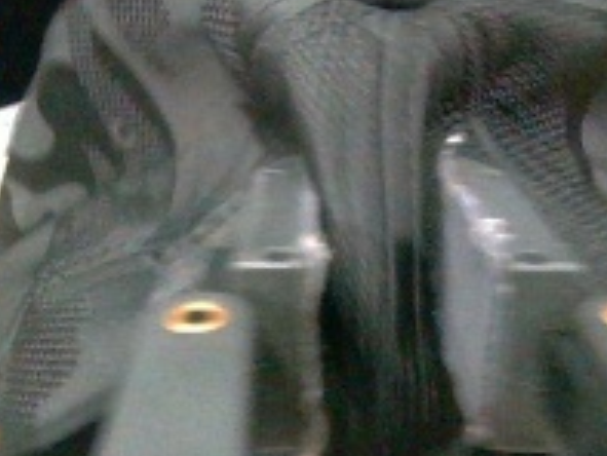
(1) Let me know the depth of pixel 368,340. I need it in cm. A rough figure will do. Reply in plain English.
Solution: I'd estimate 10 centimeters.
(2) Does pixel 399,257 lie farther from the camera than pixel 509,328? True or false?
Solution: True
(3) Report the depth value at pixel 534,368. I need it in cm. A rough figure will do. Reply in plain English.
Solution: Roughly 8 centimeters.
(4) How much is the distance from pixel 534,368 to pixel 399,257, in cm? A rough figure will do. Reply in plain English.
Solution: Roughly 3 centimeters.
